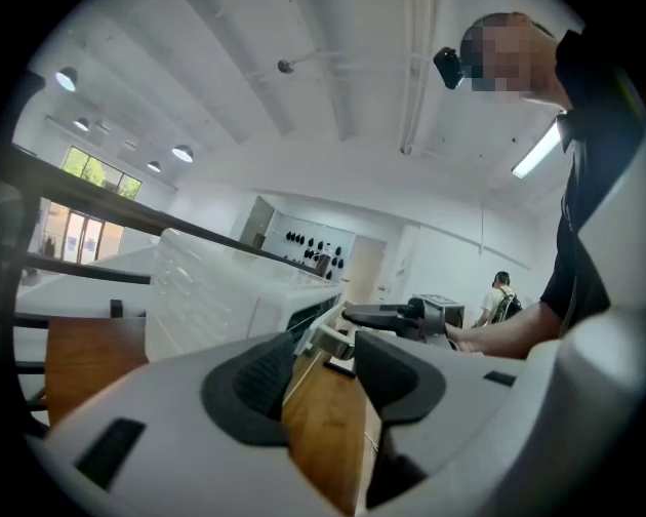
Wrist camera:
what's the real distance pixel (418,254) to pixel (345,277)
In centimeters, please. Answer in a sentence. As the crow flies, pixel (418,254) to pixel (345,277) is 241 cm.
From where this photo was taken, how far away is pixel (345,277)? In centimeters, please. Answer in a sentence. The distance between the lens and pixel (345,277) is 421 cm.
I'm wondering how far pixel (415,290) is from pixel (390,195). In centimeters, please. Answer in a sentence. Pixel (390,195) and pixel (415,290) are 148 cm apart.
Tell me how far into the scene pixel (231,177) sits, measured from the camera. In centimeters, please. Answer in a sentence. Pixel (231,177) is at a depth of 327 cm.
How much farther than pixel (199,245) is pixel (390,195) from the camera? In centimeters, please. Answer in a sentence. Relative to the camera, pixel (390,195) is deeper than pixel (199,245) by 205 cm.
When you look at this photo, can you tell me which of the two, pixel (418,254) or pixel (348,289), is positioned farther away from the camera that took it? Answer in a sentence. From the camera's viewpoint, the farther of pixel (418,254) and pixel (348,289) is pixel (348,289).
